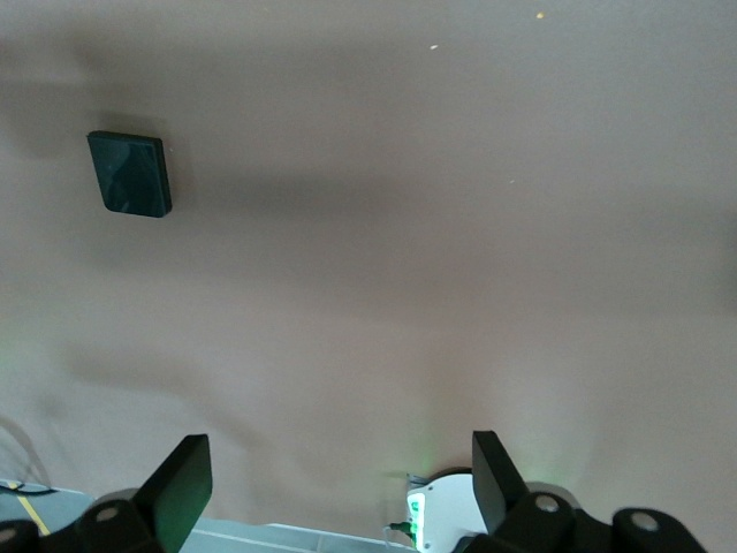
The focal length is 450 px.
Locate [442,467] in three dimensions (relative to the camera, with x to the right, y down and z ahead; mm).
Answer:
(104, 276, 649)

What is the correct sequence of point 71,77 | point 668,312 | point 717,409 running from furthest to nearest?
point 717,409 > point 668,312 > point 71,77

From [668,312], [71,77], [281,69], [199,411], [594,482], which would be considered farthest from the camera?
[199,411]

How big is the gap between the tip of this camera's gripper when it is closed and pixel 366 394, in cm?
44.0

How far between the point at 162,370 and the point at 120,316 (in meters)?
0.10

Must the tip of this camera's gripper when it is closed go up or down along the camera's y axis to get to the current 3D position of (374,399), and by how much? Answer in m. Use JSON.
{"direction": "down", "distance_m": 0.102}

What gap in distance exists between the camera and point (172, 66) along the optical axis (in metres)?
0.41

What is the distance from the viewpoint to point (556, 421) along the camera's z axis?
56.4cm

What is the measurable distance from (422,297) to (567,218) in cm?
17.0

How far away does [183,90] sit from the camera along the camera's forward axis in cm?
41.7

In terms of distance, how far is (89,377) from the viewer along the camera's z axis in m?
0.67

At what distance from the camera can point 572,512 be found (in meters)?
0.10

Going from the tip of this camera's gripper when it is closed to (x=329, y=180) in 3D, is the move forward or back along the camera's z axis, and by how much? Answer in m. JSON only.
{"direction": "forward", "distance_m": 0.278}

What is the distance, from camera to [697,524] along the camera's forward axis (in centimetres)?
62.6

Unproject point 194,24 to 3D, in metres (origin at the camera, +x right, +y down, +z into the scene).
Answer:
(-0.154, -0.221, 0.385)

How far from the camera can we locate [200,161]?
453 mm

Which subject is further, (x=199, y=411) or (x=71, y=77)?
(x=199, y=411)

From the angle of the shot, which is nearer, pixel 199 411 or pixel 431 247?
pixel 431 247

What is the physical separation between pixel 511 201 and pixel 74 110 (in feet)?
1.46

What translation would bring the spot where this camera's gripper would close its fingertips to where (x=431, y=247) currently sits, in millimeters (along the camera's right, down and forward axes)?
(73, -92, 299)

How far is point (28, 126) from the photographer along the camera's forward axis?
463 millimetres

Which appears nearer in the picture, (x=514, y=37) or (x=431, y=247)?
(x=514, y=37)

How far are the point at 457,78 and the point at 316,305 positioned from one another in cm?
28.8

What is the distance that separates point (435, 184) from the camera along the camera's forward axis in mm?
427

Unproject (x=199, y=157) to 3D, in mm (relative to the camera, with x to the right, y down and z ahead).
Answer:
(-174, -123, 451)

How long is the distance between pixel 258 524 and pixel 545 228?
747 millimetres

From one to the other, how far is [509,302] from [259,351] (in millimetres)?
321
